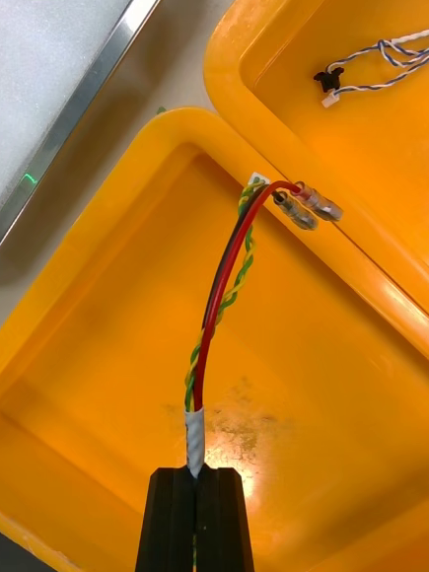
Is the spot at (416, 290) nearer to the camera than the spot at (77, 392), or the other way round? spot at (416, 290)
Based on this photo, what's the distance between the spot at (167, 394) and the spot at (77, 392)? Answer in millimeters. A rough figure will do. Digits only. 71
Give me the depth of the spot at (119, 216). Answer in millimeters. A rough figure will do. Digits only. 183
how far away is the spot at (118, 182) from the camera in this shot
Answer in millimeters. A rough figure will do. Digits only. 178
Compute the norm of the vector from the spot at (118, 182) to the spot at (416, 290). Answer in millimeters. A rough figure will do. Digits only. 147
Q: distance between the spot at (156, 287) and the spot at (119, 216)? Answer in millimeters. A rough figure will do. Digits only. 87
